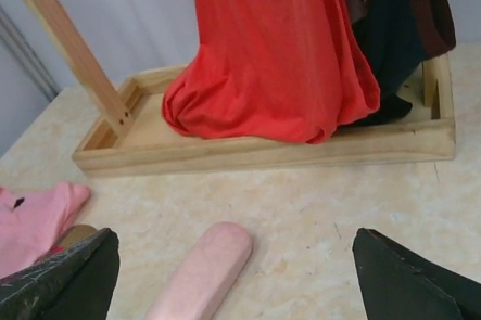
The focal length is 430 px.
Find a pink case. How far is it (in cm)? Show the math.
Location: (182, 309)
Opposite edges: (176, 270), (221, 301)
Size in pixels = √((221 − 176)² + (301 − 270)²) = 55 px
Real size ≈ 6.0 cm
Distance from the camera = focal length × real size ÷ size in pixels = 430 × 6.0 ÷ 55 = 46.9 cm
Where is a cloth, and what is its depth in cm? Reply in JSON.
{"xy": [2, 237], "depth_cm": 65.4}
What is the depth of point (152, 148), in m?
0.63
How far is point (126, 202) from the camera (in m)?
0.65
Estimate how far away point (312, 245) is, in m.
0.49
